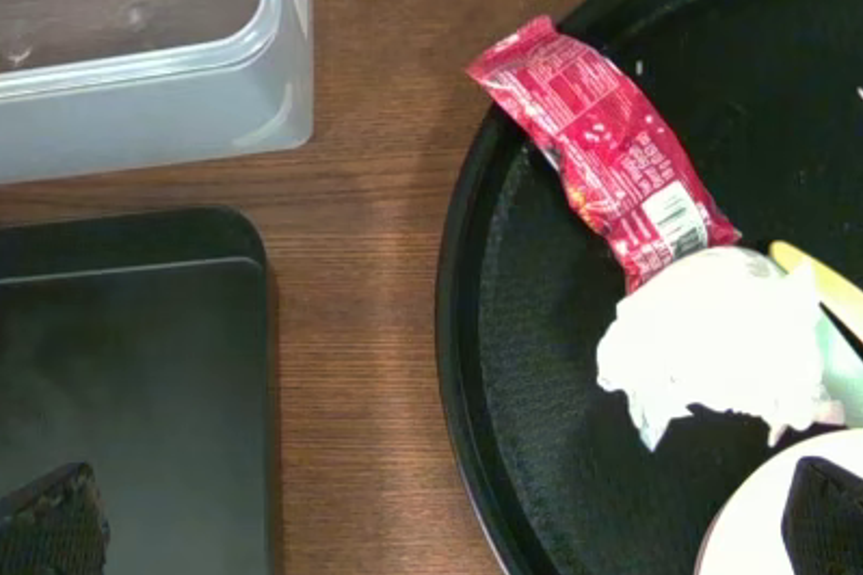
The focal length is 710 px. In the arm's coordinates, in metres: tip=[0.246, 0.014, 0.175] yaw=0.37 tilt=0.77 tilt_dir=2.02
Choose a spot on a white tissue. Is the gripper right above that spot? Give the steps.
White tissue: pixel (710, 342)
Going straight down, the gripper lands at: (480, 483)
Error right in the image ≈ 0.081 m
Error up in the image ≈ 0.048 m
Image right, in the arm's axes = (cos(yaw), sin(yaw)) = (cos(0.37), sin(0.37)) = (0.932, 0.362)
Image up, in the arm's axes = (-sin(yaw), cos(yaw)) = (-0.362, 0.932)
Move = error right * image right + error up * image up = 0.081 * (0.932, 0.362) + 0.048 * (-0.362, 0.932) = (0.058, 0.074) m
Goal = tip + move = (0.246, 0.014) + (0.058, 0.074) = (0.304, 0.088) m
Length of the move = sqrt(0.058^2 + 0.074^2) = 0.094 m
Lined up (within 0.02 m)? 0.094 >= 0.02, so no
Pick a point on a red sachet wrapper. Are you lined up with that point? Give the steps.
Red sachet wrapper: pixel (569, 98)
Going straight down, the gripper lands at: (480, 483)
Error right in the image ≈ 0.035 m
Error up in the image ≈ 0.144 m
Image right, in the arm's axes = (cos(yaw), sin(yaw)) = (cos(0.37), sin(0.37)) = (0.932, 0.362)
Image up, in the arm's axes = (-sin(yaw), cos(yaw)) = (-0.362, 0.932)
Move = error right * image right + error up * image up = 0.035 * (0.932, 0.362) + 0.144 * (-0.362, 0.932) = (-0.020, 0.147) m
Goal = tip + move = (0.246, 0.014) + (-0.020, 0.147) = (0.226, 0.161) m
Length of the move = sqrt((-0.020)^2 + 0.147^2) = 0.148 m
Lined up (within 0.02 m)? 0.148 >= 0.02, so no
